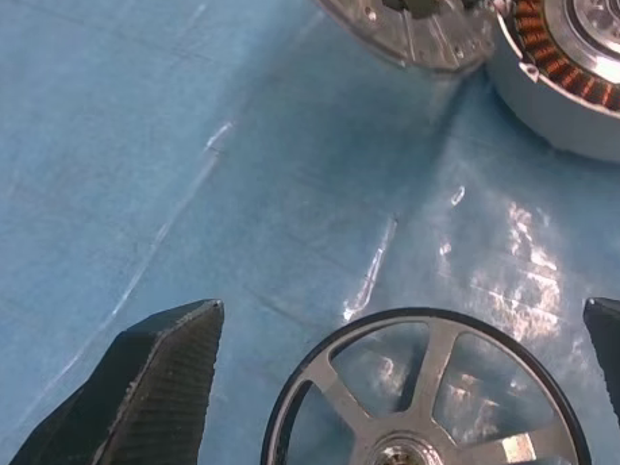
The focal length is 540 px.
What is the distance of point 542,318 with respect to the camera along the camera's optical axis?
0.155 m

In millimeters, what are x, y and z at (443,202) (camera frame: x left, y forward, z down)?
(-45, 175, -10)

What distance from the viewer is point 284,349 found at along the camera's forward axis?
166 millimetres

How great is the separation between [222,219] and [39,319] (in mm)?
71

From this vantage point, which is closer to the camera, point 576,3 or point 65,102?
point 576,3

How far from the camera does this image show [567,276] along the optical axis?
0.158 m

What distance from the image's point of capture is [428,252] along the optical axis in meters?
0.170

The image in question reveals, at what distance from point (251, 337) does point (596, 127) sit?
0.123 metres

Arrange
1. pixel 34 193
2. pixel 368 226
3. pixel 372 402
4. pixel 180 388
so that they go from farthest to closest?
1. pixel 34 193
2. pixel 368 226
3. pixel 372 402
4. pixel 180 388

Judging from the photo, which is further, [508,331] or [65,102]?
[65,102]

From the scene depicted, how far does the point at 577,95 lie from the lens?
0.501ft

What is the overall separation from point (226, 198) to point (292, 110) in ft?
0.134

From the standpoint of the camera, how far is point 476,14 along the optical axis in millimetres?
149

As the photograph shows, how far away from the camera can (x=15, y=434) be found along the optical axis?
172 mm

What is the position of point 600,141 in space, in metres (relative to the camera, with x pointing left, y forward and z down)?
(-0.088, 0.155, -0.028)

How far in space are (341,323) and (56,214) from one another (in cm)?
11.2

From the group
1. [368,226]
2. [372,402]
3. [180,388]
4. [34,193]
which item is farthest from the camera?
[34,193]

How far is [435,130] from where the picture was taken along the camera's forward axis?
185 millimetres

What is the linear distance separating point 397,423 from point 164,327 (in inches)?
2.81

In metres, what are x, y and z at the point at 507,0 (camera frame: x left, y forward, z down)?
(-0.059, 0.159, -0.070)

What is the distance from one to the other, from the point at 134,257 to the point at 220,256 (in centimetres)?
3.1

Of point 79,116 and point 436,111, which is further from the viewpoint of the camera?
point 79,116

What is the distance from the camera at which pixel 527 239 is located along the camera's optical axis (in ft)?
0.542
